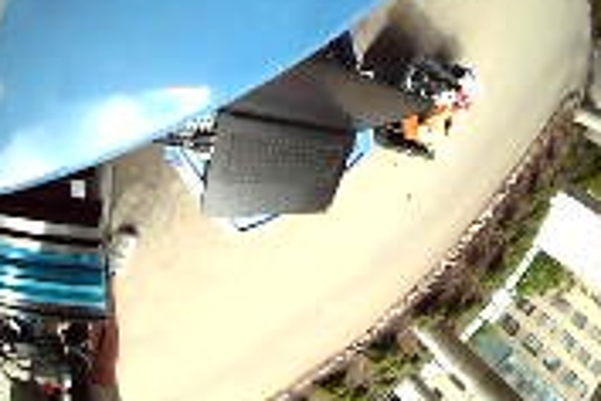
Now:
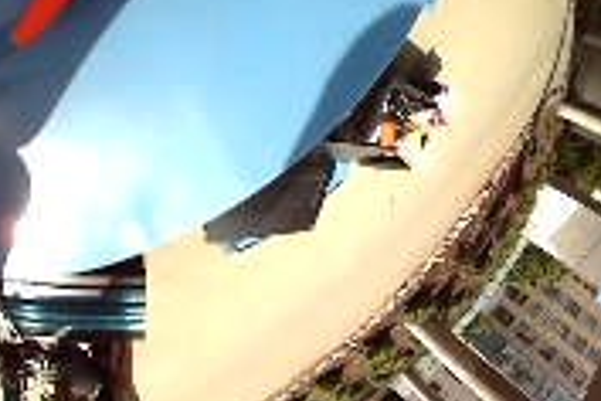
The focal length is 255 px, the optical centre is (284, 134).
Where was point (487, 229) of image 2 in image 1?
[500, 233]
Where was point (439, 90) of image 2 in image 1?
[464, 73]
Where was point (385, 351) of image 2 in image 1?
[391, 356]
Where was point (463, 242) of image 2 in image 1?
[476, 247]
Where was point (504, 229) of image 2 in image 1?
[517, 235]
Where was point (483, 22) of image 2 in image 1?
[506, 12]
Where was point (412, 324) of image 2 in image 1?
[420, 329]
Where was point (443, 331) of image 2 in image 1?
[450, 337]
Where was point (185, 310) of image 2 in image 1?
[183, 302]
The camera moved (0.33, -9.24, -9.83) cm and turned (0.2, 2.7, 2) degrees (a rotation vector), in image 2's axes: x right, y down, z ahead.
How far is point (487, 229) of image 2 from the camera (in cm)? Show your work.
In image 1: (500, 233)
Lens distortion: too large to triangulate
Estimated depth ≈ 410.1 cm
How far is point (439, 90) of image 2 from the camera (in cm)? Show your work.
In image 1: (464, 73)
Lens distortion: too large to triangulate
Estimated depth ≈ 132.6 cm
